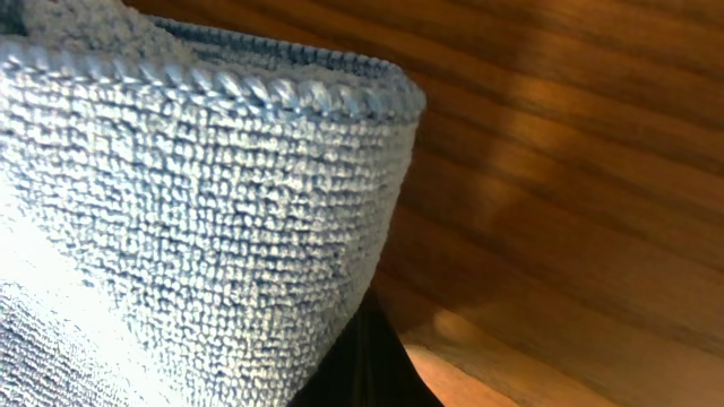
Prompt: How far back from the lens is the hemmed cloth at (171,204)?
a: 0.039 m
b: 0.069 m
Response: b: 0.069 m

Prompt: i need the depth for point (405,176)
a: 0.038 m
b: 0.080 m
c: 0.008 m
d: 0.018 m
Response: b: 0.080 m

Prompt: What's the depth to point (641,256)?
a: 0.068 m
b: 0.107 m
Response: a: 0.068 m

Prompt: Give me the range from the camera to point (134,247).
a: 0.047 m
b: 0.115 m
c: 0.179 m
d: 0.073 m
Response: d: 0.073 m

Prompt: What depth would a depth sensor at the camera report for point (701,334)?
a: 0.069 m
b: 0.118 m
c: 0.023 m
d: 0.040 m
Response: a: 0.069 m

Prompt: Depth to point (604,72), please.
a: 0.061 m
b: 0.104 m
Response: a: 0.061 m

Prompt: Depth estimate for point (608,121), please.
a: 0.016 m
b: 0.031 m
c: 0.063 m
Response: c: 0.063 m

